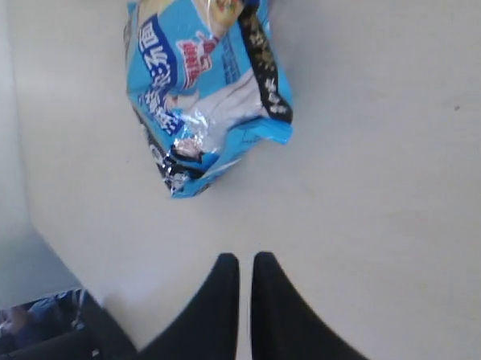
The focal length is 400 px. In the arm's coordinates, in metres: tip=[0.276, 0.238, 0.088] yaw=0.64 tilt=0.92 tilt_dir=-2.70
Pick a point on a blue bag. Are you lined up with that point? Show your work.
Blue bag: at (209, 89)
Going straight down, the gripper lands at: (408, 225)
Gap right in the image ≈ -0.087 m
Gap up in the image ≈ 0.057 m
Image right, in the arm's axes = (cos(yaw), sin(yaw)) = (cos(0.64), sin(0.64)) = (0.802, 0.597)
Image up, in the arm's axes = (-sin(yaw), cos(yaw)) = (-0.597, 0.802)
Move = gap right × image right + gap up × image up = -0.087 × (0.802, 0.597) + 0.057 × (-0.597, 0.802) = (-0.104, -0.006) m
New position = tip + move = (0.276, 0.238) + (-0.104, -0.006) = (0.172, 0.232) m
Length of the move = √((-0.104)² + (-0.006)²) = 0.104 m
Lined up (within 0.02 m)? 0.104 ≥ 0.02, so no
